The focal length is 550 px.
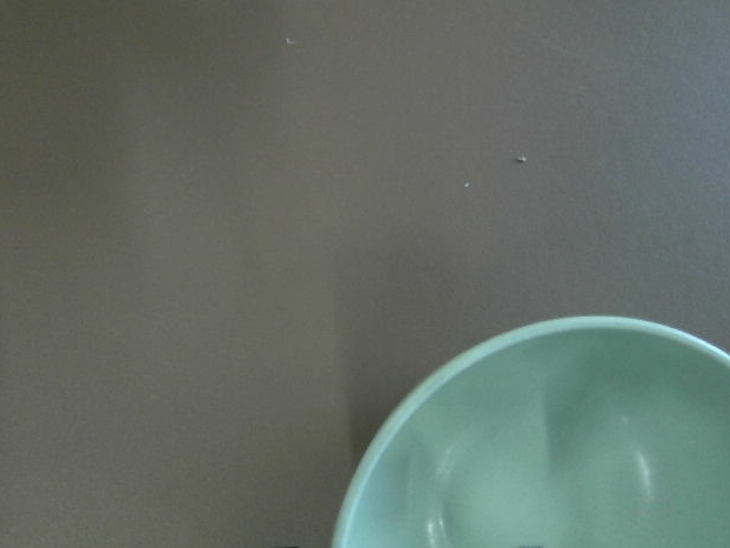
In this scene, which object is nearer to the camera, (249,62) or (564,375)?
(564,375)

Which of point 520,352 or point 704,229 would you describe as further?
point 704,229

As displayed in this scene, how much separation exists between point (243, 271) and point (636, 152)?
0.15 metres

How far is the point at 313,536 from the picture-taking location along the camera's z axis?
18.5 cm

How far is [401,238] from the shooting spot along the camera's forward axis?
0.625 feet

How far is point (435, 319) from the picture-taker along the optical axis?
19.1cm

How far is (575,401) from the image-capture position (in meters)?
0.18

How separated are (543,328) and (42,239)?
0.16 meters

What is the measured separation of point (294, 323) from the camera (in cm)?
18.7

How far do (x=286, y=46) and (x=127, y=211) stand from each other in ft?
0.26

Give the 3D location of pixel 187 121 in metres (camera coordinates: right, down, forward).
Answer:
(-0.060, -0.052, 0.186)

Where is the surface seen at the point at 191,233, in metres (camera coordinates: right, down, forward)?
(-0.059, -0.014, 0.185)

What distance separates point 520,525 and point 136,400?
136 millimetres

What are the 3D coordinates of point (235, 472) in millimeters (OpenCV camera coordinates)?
(-43, 66, 183)

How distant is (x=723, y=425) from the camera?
6.13 inches

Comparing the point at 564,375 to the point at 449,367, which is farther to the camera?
the point at 564,375

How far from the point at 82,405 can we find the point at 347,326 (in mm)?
91

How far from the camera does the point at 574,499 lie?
0.616 ft

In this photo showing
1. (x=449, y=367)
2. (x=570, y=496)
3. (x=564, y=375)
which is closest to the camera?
(x=449, y=367)

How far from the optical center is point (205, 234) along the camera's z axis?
0.608 feet

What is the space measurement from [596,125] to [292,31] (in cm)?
11.4

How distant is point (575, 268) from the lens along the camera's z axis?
0.641 feet

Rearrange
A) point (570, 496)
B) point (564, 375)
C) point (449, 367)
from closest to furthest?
point (449, 367) → point (564, 375) → point (570, 496)
